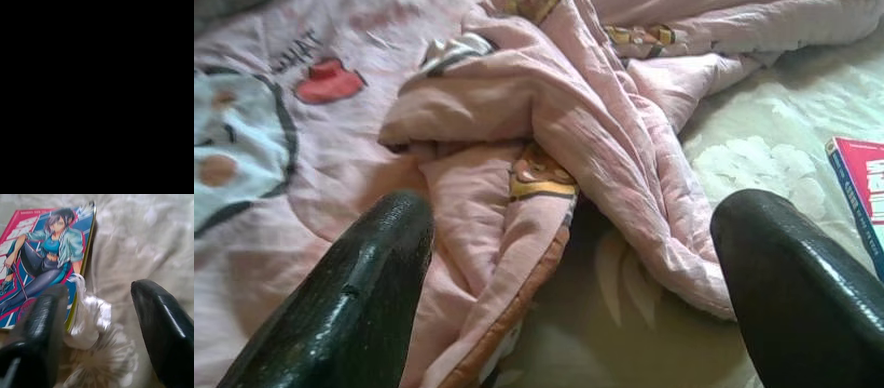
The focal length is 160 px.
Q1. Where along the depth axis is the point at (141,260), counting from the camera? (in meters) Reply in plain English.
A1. The camera sees the point at (141,260) at a depth of 0.216 m.

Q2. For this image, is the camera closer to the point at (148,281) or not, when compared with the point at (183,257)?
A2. Yep.

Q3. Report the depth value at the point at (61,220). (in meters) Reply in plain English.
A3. From the viewpoint of this photo, the point at (61,220) is 0.261 m away.

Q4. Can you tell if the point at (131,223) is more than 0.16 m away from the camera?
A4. Yep.

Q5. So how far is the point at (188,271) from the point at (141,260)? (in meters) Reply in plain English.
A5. distance from the point at (188,271) to the point at (141,260) is roughly 0.058 m

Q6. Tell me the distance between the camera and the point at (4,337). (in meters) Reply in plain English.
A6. Looking through the camera, the point at (4,337) is about 0.190 m away.

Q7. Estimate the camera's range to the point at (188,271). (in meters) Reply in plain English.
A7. In this image, the depth of the point at (188,271) is roughly 0.199 m.

